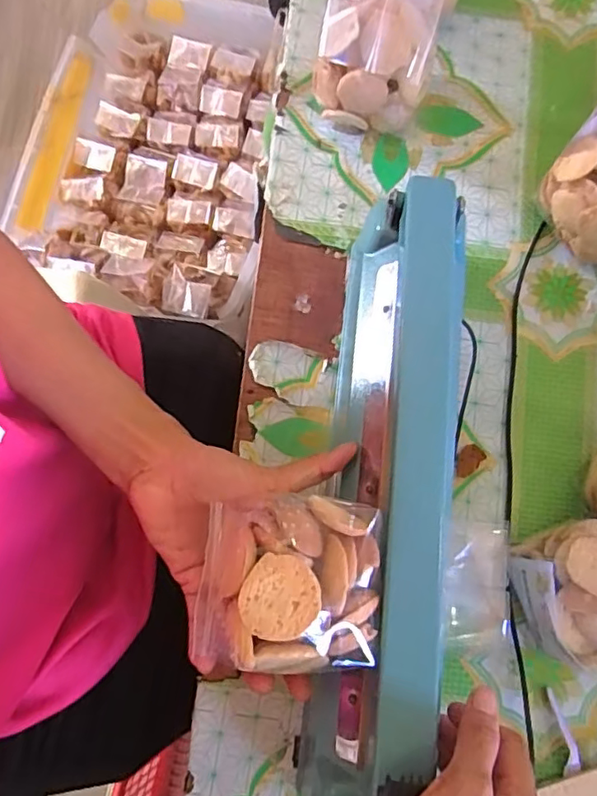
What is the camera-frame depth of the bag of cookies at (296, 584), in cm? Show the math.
Edge pixels: (195, 598), (378, 598)
Real span across the view ≈ 8.9 cm
Span in pixels = 378 - 195 = 183 px
Focal length ≈ 570 px
Depth = focal length · real span / span in pixels = 570 · 8.9 / 183 = 27.7 cm
